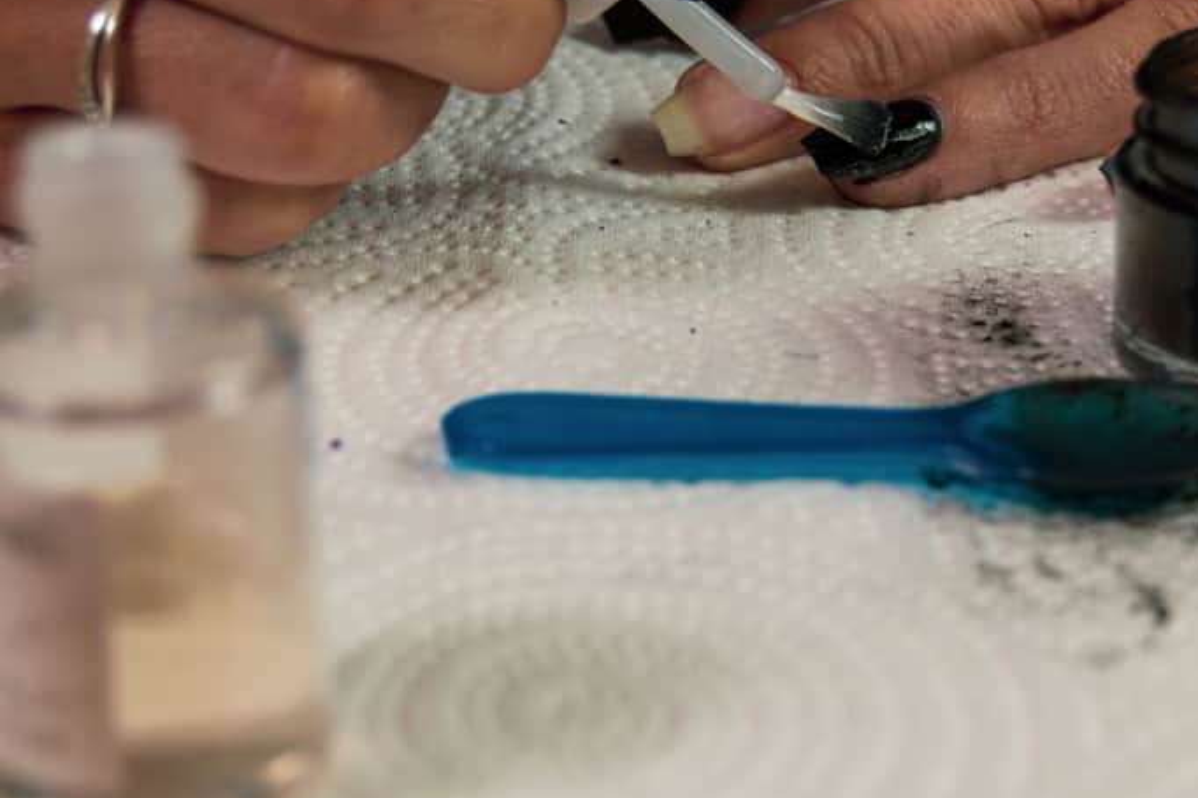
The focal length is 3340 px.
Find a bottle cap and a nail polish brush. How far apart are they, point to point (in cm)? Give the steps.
Bottle cap: pixel (108, 199), depth ≈ 28.9 cm
Nail polish brush: pixel (770, 74), depth ≈ 41.5 cm
Difference across the image ≈ 5.8 cm
Depth difference = 41.5 - 28.9 = 12.6 cm
Total distance = √(difference across the image² + depth difference²) = √(5.8² + 12.6²) = 13.9 cm
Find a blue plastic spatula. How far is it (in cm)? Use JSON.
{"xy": [866, 436], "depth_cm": 36.3}
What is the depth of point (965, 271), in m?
0.416
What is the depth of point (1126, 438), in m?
0.359
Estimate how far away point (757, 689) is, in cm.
32.6
